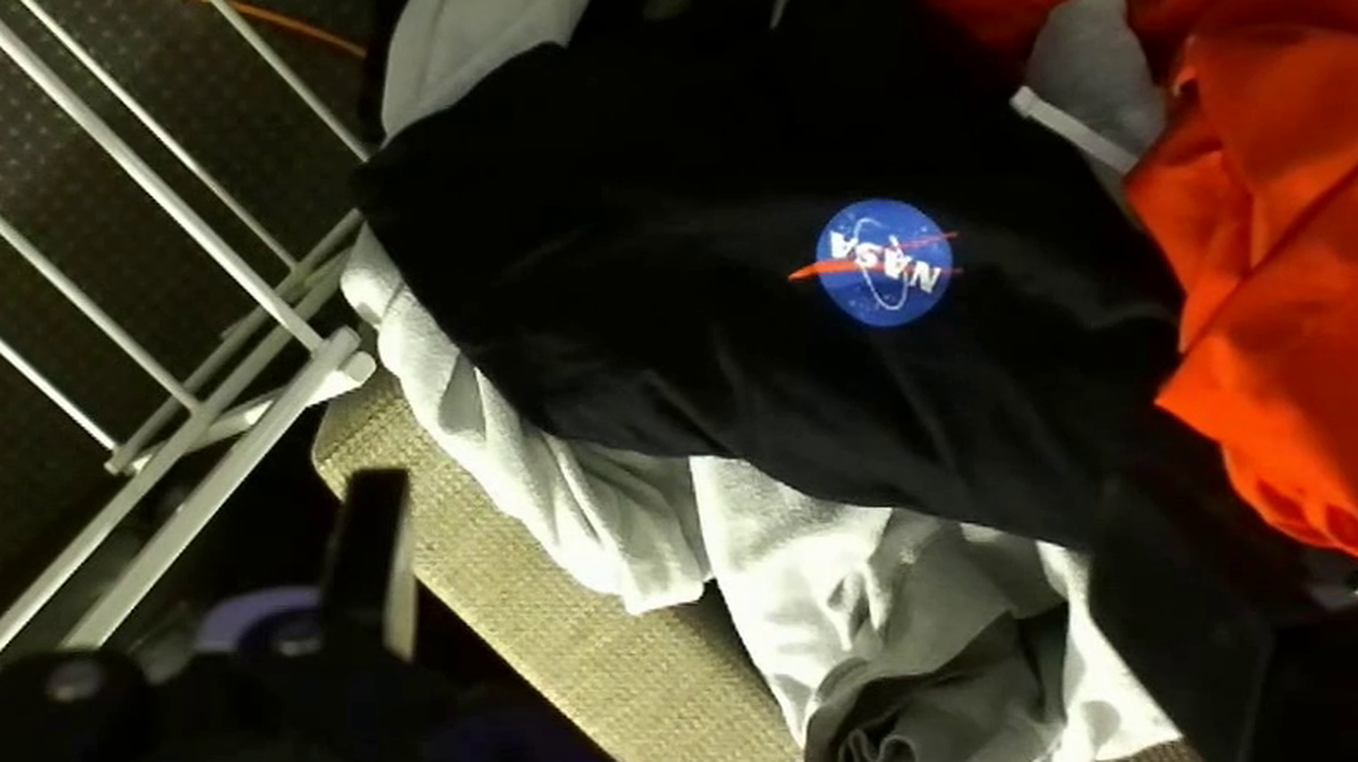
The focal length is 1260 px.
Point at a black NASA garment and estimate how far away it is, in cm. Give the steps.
Pixel: (746, 236)
Opposite edges: (412, 127), (1177, 310)
Size in pixels = sqrt((1177 - 412)**2 + (310 - 127)**2) = 787 px
Actual size ~ 37.1 cm
Depth = focal length * actual size / size in pixels = 1260 * 37.1 / 787 = 59.4 cm
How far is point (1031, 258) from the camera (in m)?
0.564
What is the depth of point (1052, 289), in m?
0.564
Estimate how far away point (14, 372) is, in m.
1.432
